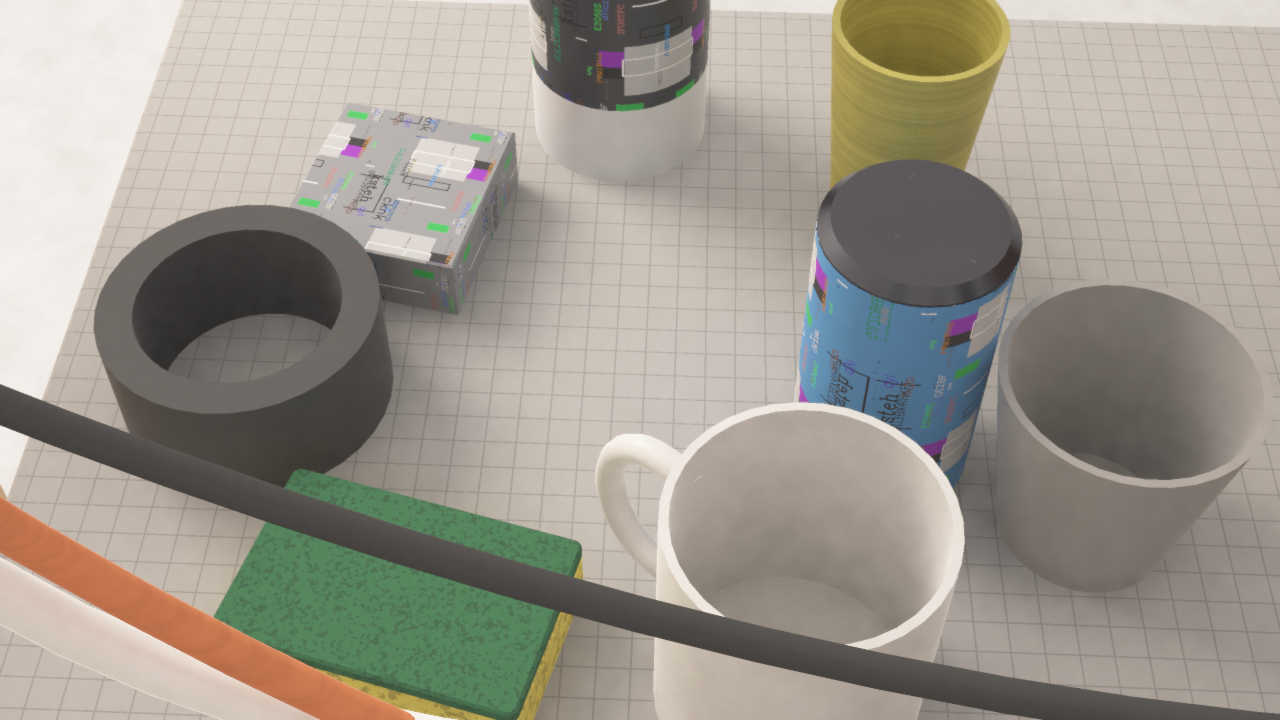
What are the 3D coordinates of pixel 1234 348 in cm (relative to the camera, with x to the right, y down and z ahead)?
(19.9, -0.4, 55.0)

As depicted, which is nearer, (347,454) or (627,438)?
(627,438)

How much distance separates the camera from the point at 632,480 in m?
0.609

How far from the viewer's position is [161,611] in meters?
0.271

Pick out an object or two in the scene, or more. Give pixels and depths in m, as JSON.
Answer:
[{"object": "cup", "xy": [905, 103], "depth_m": 0.597}, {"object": "can", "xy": [909, 301], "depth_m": 0.507}]

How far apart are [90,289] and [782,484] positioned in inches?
12.20

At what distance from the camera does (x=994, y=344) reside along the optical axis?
545 mm

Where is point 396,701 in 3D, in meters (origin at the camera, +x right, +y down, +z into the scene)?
(-0.079, 0.110, 0.530)

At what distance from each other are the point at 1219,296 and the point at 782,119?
203mm

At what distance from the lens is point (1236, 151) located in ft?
2.388

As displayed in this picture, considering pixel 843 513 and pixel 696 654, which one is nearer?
pixel 696 654

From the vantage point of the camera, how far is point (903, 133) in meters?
0.609

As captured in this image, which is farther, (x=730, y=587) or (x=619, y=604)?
(x=730, y=587)

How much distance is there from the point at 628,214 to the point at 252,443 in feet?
0.656

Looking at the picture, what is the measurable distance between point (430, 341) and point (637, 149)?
0.412ft

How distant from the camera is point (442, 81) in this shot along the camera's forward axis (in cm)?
75.4

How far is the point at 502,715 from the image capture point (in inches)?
20.26

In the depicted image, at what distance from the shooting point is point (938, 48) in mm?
646
